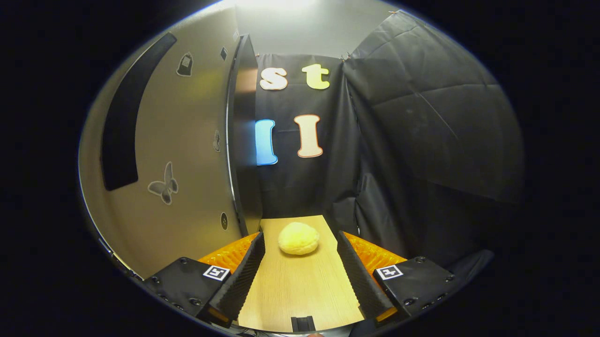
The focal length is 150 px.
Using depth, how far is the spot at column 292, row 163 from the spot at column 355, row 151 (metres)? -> 0.482 metres
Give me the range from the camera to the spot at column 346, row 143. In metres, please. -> 1.081 metres
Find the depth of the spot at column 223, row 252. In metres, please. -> 0.091 metres
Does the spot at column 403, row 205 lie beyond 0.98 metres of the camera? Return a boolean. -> False
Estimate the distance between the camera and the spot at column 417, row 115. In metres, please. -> 0.463 metres
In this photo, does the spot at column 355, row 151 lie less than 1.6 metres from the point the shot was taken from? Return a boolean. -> True
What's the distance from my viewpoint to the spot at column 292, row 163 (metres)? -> 1.017 metres
